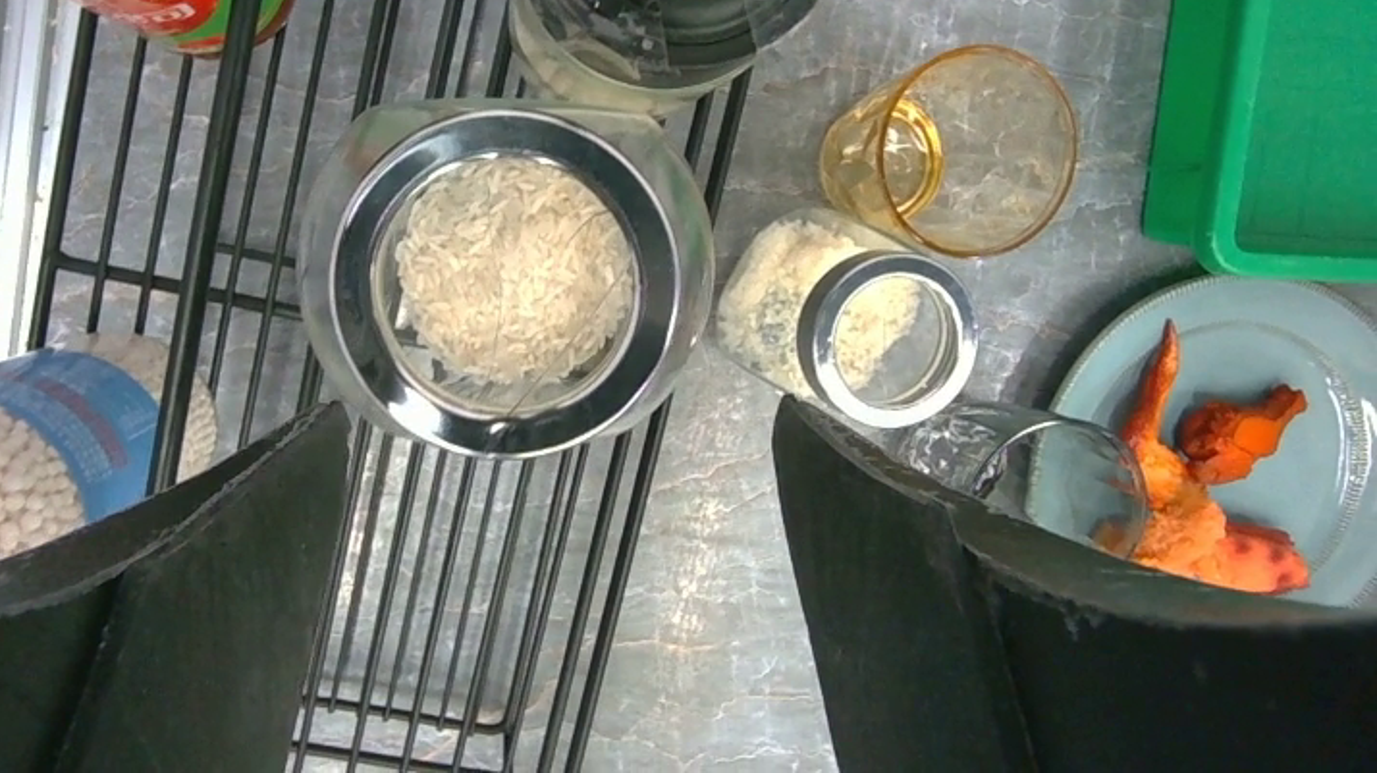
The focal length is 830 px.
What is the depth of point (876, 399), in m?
0.324
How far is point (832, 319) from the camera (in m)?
0.315
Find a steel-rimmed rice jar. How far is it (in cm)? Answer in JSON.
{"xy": [521, 195], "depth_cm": 25.1}
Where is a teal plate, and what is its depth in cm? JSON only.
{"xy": [1271, 334], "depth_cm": 43.4}
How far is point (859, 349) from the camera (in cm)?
32.0
